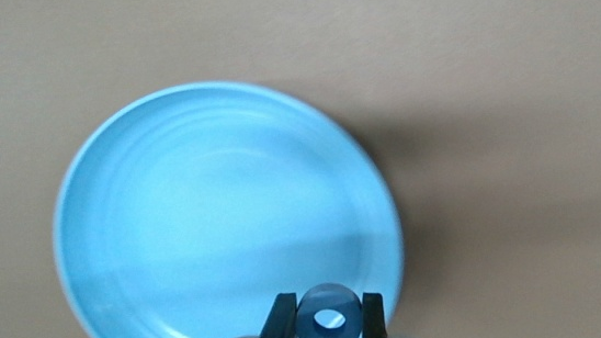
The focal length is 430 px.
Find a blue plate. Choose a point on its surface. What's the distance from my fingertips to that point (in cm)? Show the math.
Where the fingertips would meet: pixel (327, 318), depth ~ 16.4 cm
Blue plate: pixel (217, 196), depth ~ 25.3 cm
Ahead = object depth - fingertip depth = 25.3 - 16.4 = 8.9 cm
Right of the fingertips ~ -7.1 cm
Down from the fingertips ~ -3.9 cm
Distance = sqrt(ahead**2 + right**2 + down**2) = sqrt(8.9**2 + (-7.1)**2 + (-3.9)**2) = 12.0 cm
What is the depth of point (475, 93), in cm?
24.2
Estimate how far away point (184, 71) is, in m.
0.246
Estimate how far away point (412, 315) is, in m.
0.270
